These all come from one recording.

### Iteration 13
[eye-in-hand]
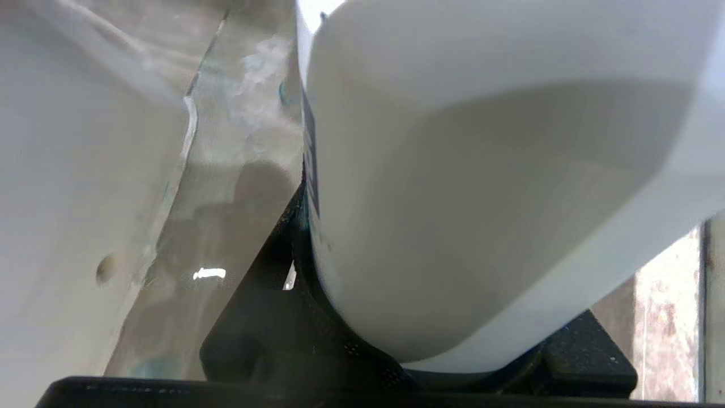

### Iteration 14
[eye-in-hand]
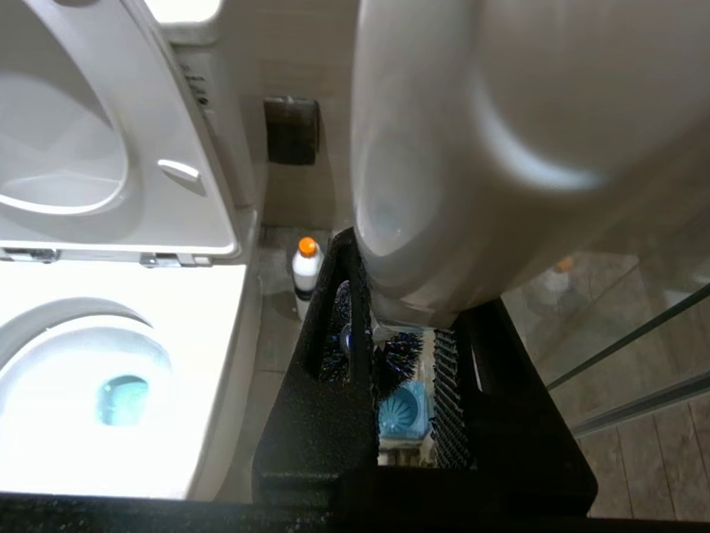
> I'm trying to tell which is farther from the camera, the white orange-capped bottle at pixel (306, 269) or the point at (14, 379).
The white orange-capped bottle at pixel (306, 269).
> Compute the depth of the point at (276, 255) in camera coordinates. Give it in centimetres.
Approx. 116.9 cm.
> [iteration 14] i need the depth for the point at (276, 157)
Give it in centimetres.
Approx. 89.3 cm.
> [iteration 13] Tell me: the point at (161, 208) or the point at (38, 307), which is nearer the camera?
The point at (38, 307).
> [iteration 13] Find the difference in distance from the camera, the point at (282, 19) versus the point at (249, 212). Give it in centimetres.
Approx. 5.0 cm.
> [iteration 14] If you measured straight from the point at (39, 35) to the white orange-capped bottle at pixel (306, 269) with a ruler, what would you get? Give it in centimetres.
Approx. 53.7 cm.
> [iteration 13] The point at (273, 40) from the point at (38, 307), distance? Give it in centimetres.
Approx. 24.4 cm.
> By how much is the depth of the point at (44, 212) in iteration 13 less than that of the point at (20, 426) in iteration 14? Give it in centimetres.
51.3 cm.
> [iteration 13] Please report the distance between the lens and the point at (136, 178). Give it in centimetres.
Approx. 22.5 cm.
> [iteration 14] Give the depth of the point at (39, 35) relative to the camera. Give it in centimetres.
Approx. 43.0 cm.
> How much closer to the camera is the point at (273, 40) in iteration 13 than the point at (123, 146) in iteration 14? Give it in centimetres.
18.2 cm.
